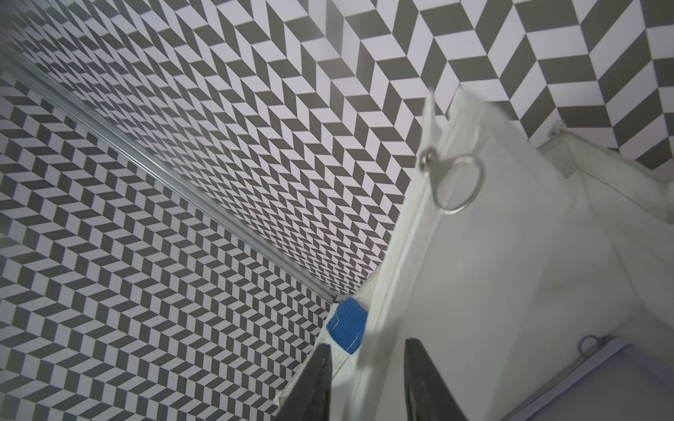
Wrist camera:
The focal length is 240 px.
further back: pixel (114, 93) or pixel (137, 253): pixel (137, 253)
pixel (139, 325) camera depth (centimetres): 48.1
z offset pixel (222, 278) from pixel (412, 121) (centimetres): 35.5
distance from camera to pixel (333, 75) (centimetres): 23.5
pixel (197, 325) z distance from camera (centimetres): 54.2
